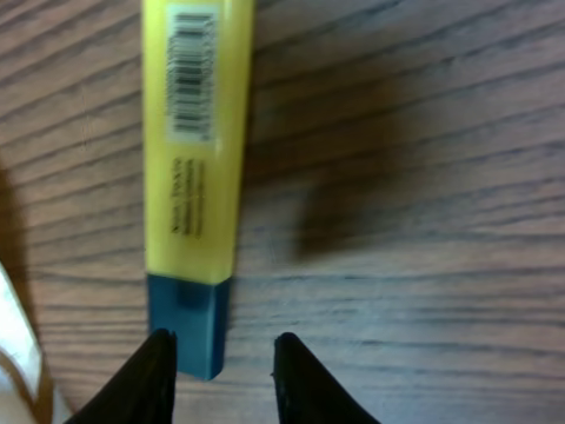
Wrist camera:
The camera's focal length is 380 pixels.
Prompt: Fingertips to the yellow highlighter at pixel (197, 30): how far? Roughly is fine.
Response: Around 0.08m.

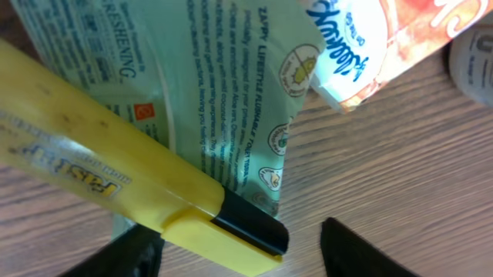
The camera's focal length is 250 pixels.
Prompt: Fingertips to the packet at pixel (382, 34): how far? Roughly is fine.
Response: Around 0.08m.

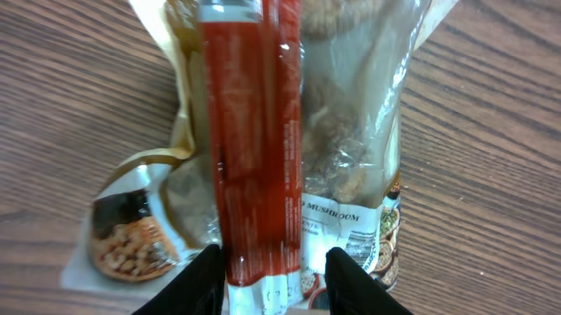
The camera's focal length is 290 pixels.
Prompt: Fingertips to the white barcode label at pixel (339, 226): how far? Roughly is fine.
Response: Around 0.03m.

